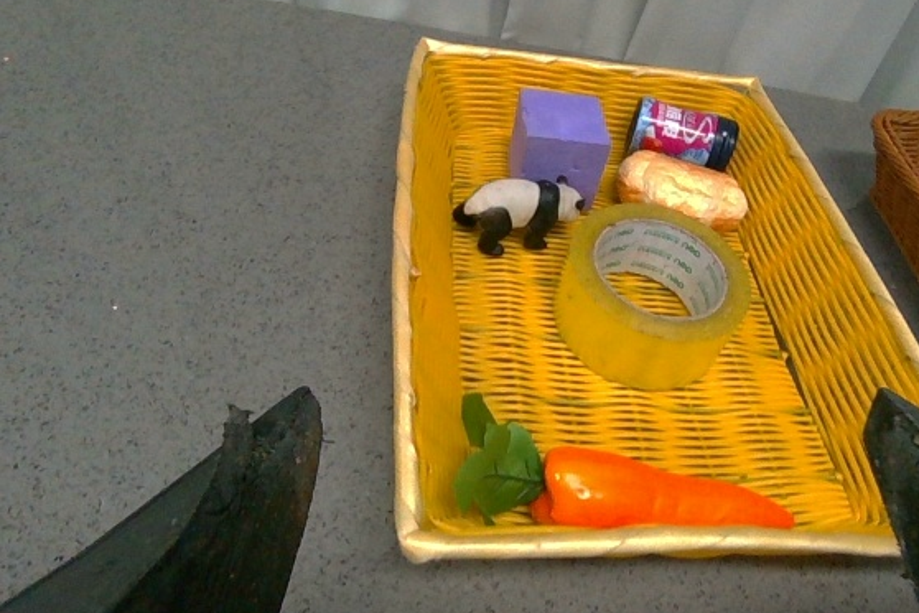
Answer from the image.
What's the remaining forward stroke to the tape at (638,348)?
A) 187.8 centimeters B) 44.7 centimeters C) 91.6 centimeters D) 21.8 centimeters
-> D)
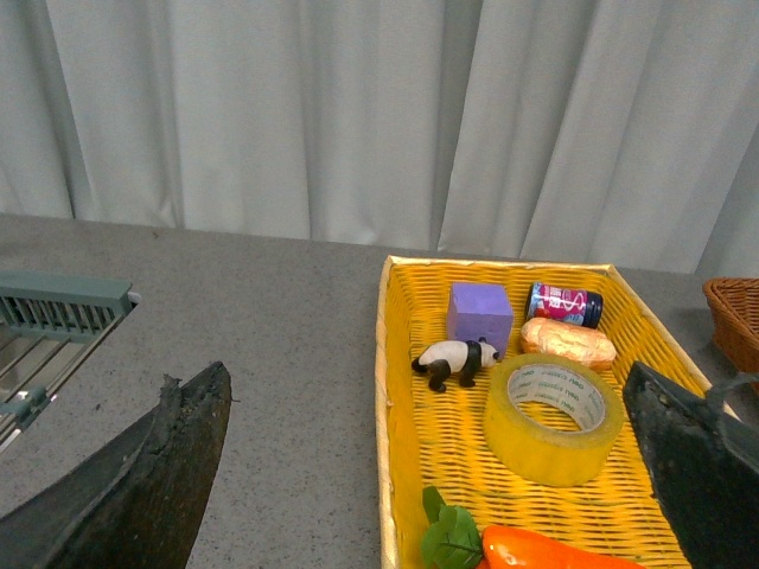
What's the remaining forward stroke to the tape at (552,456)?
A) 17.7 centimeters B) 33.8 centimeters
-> A)
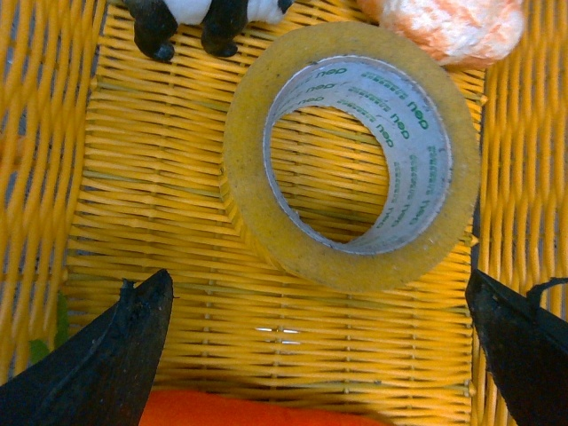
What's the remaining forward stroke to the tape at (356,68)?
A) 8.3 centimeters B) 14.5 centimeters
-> A)
